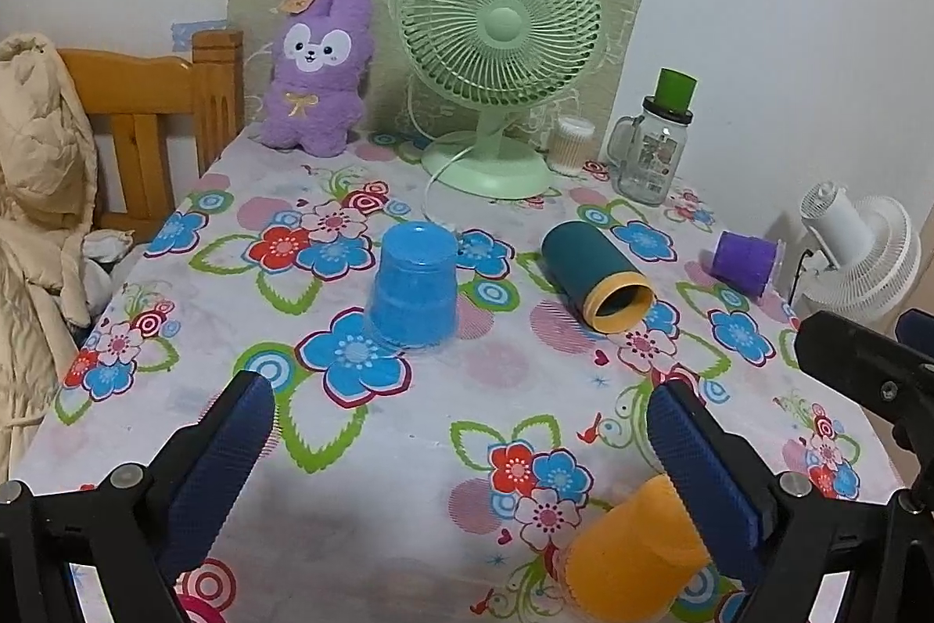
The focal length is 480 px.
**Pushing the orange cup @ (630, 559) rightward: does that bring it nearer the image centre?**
No.

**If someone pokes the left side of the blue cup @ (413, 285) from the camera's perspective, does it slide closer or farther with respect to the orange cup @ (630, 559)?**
Closer.

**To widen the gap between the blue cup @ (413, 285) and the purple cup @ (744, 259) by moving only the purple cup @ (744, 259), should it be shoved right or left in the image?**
Right.

